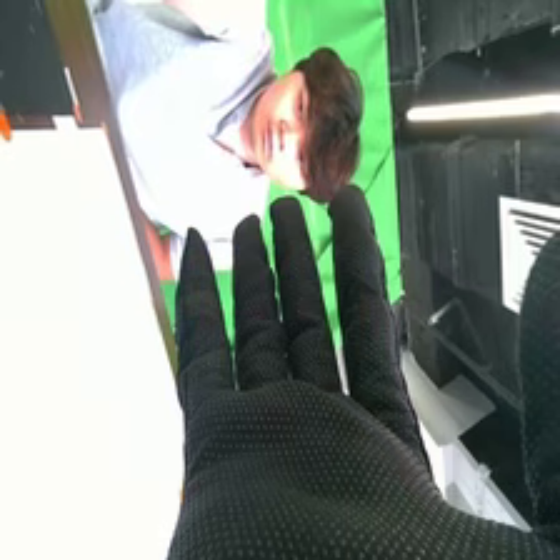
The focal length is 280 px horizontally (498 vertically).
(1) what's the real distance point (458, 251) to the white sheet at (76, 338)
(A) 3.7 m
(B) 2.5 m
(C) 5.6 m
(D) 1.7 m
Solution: B
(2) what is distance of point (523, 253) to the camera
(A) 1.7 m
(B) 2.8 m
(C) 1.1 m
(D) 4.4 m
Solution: A
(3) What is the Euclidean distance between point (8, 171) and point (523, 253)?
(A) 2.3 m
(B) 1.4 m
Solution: A
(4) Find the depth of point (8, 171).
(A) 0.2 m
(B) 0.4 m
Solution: A
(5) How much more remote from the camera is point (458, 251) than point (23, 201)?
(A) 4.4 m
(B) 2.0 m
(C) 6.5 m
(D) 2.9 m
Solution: B
